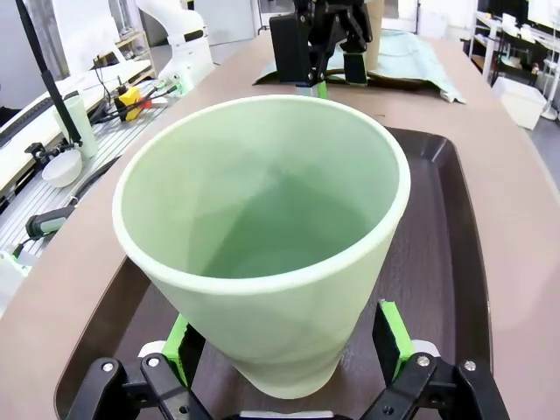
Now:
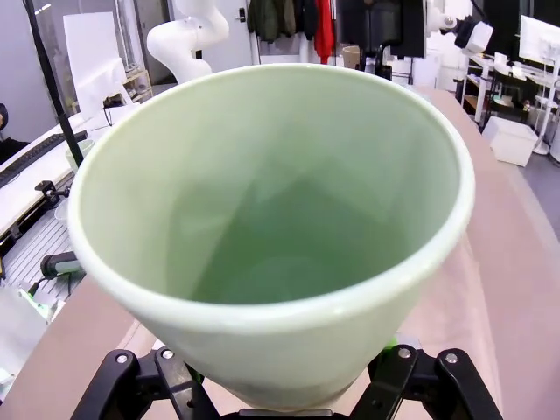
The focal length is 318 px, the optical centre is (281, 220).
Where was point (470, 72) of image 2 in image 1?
[477, 32]
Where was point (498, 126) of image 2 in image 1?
[505, 87]
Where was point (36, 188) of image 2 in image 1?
[25, 151]
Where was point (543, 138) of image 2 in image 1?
[552, 103]
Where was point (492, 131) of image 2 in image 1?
[499, 92]
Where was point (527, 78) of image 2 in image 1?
[536, 41]
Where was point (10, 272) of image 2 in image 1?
[1, 236]
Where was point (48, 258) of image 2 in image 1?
[33, 218]
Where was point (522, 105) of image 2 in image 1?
[531, 68]
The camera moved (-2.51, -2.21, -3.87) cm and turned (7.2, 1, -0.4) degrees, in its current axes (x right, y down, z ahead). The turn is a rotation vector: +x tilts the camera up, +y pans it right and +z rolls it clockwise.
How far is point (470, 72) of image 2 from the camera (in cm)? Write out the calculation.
In image 1: (477, 32)
Lens distortion: too large to triangulate
Depth ~ 264.1 cm
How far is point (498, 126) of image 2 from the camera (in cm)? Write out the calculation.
In image 1: (505, 87)
Lens distortion: too large to triangulate
Depth ~ 201.1 cm
